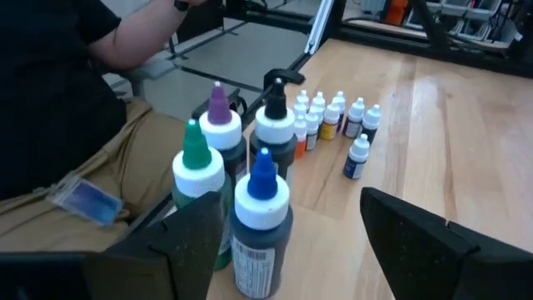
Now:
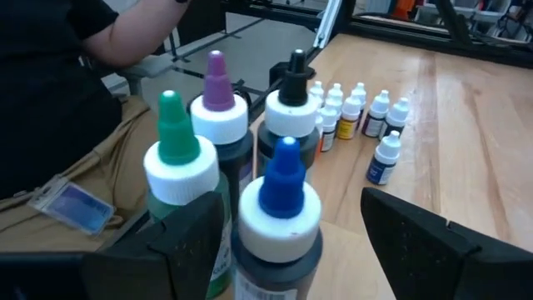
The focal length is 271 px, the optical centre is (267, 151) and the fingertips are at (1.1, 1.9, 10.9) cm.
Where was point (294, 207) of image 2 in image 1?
[271, 193]
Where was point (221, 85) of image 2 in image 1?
[222, 106]
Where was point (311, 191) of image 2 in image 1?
[283, 182]
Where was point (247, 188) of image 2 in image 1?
[240, 181]
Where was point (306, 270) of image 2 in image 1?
[281, 235]
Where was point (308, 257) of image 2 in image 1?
[283, 226]
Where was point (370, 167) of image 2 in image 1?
[345, 164]
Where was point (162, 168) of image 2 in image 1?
[185, 172]
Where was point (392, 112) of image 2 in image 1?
[366, 117]
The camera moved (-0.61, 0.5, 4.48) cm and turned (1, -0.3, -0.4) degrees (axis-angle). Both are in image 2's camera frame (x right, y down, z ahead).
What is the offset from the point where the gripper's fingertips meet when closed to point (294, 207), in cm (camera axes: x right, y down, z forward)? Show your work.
In image 1: (271, 193)
Lens distortion: small
With the camera's turn undone = (271, 193) rotated by (-1, 0.3, 0.4) degrees = (272, 198)
Shift in x = 272 - 294 = -22 px
Pixels from centre = 272 - 267 = 5 px
Depth = (focal length × move right - pixels from centre × move ahead) / shift = (271 × (-0.61) - 5 × 4.48) / (-22) = (-165.31 - 22.4) / (-22) = -187.71 / (-22) = 8.5 cm
Right of the camera = (x - centre x) × depth / focal length = (294 - 267) × 8.5 / 271 = 0.8 cm
Down from the camera = (y - centre y) × depth / focal length = (207 - 151) × 8.5 / 271 = 1.8 cm
Offset = (right, down, depth) - fingertips = (0.8, 1.8, 8.5) - (1.1, 1.9, 10.9) = (-0.3, -0.1, -2.4) cm
If I closed now, would that point be between the fingertips? yes
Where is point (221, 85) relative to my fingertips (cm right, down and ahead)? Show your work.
In image 1: (222, 106)
Lens distortion: small
With the camera's turn undone = (222, 106) rotated by (-1, 0.3, 0.4) degrees = (224, 111)
Shift in y = 111 - 85 = 26 px
Pixels from centre = 111 - 151 = -40 px
Depth = (focal length × move down - pixels from centre × move ahead) / shift = (271 × 0.5 - (-40) × 4.48) / 26 = (135.5 - (-179.2)) / 26 = 314.7 / 26 = 12.1 cm
Right of the camera = (x - centre x) × depth / focal length = (221 - 267) × 12.1 / 271 = -2.1 cm
Down from the camera = (y - centre y) × depth / focal length = (85 - 151) × 12.1 / 271 = -2.9 cm
Offset = (right, down, depth) - fingertips = (-2.1, -2.9, 12.1) - (1.1, 1.9, 10.9) = (-3.2, -4.8, 1.2) cm
If I closed now, would that point be between the fingertips? no
